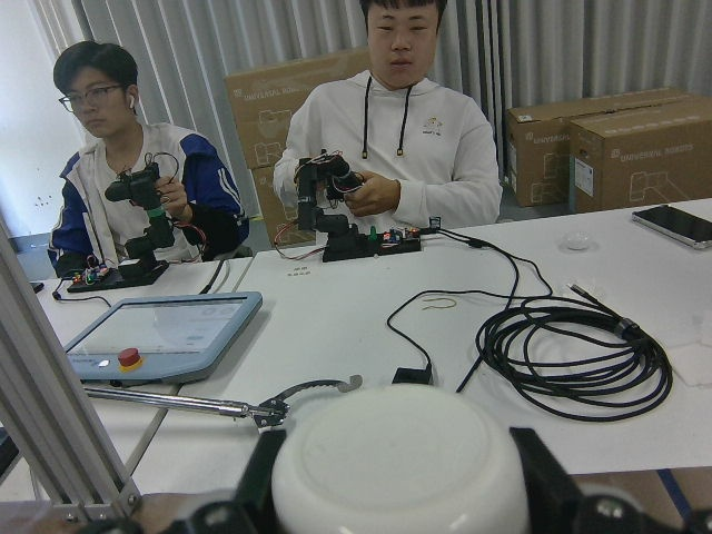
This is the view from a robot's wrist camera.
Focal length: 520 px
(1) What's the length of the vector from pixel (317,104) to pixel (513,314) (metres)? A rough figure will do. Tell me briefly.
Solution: Around 0.87 meters.
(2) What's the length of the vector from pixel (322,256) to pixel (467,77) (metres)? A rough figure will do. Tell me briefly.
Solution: Around 2.35 meters.
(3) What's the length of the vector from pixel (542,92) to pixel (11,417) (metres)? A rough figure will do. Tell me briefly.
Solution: Around 3.17 meters.
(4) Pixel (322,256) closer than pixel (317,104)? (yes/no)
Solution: yes
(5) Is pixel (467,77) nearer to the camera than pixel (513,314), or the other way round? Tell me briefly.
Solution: Pixel (513,314).
